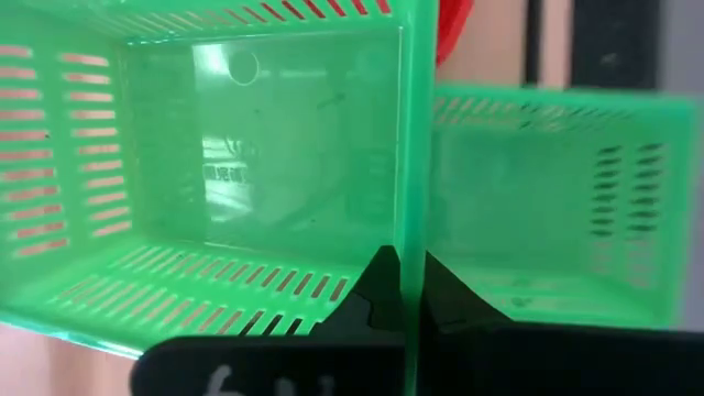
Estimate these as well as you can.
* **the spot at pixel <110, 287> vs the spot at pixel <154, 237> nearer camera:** The spot at pixel <110, 287>.
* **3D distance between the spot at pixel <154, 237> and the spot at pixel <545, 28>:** 29 cm.
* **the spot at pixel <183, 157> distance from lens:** 21 cm.
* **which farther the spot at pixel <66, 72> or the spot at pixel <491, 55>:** The spot at pixel <491, 55>.
